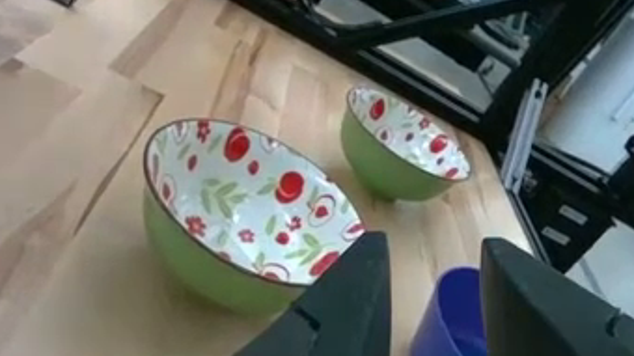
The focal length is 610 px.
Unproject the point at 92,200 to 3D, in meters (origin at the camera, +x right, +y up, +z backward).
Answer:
(-0.113, -0.011, -0.324)

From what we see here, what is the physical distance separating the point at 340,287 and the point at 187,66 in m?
0.437

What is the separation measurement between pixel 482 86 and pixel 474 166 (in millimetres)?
262

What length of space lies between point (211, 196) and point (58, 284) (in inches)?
3.74

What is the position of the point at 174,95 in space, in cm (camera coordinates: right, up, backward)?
(-10.1, 5.9, -44.7)

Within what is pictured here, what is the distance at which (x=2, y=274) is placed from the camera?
26.3 cm

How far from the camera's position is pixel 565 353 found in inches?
2.61

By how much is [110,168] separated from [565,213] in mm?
639

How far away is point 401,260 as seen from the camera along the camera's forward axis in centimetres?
42.7

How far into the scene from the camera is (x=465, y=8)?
693 mm

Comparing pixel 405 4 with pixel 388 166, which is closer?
pixel 388 166

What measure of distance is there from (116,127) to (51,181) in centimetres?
7.2

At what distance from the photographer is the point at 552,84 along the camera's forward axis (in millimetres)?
717

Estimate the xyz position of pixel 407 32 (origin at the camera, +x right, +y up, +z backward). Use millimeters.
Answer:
(108, 172, -703)

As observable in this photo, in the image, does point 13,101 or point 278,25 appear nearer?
point 13,101

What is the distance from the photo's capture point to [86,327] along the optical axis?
26.3 cm

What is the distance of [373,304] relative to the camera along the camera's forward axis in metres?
0.078

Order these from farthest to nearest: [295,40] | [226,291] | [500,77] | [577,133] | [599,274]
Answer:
[577,133] > [599,274] > [500,77] > [295,40] > [226,291]

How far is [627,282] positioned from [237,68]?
2.792 m

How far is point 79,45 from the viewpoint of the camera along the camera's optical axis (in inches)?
17.14

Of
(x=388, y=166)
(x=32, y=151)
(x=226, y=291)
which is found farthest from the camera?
(x=388, y=166)

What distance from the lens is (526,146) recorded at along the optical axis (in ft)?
2.263

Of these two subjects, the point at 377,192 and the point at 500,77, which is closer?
the point at 377,192
